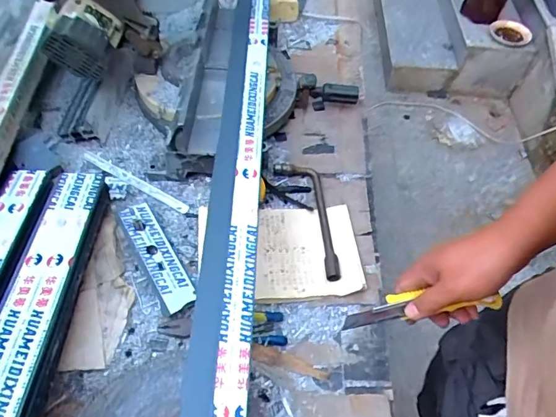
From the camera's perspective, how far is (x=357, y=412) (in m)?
0.635

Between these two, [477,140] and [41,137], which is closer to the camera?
[41,137]

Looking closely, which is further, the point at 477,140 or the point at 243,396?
the point at 477,140

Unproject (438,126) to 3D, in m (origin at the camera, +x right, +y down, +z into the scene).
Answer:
(0.724, -0.371, 2.092)

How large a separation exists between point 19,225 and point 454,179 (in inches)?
64.22

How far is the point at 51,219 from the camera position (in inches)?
28.54

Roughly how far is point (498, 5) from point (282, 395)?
7.376 feet

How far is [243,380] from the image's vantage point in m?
0.537

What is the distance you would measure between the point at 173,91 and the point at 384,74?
1.615m

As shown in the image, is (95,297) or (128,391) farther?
(95,297)

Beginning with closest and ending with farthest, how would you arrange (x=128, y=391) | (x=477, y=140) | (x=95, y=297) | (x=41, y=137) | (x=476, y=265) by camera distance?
(x=476, y=265), (x=128, y=391), (x=95, y=297), (x=41, y=137), (x=477, y=140)

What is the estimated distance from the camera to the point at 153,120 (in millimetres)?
930

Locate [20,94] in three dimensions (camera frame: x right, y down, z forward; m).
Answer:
(-0.484, -0.215, 0.869)

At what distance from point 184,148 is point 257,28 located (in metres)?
0.341

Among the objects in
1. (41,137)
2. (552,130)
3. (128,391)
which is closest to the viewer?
(128,391)

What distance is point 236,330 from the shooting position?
57.3 cm

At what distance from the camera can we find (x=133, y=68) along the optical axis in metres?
0.983

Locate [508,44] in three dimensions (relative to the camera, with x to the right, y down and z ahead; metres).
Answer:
(1.052, -0.752, 2.115)

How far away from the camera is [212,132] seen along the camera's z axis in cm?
82.8

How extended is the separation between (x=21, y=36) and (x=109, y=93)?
194 mm

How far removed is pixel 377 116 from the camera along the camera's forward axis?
207.1 centimetres

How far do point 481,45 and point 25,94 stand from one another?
2000 mm

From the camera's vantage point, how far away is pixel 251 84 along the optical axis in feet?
2.862
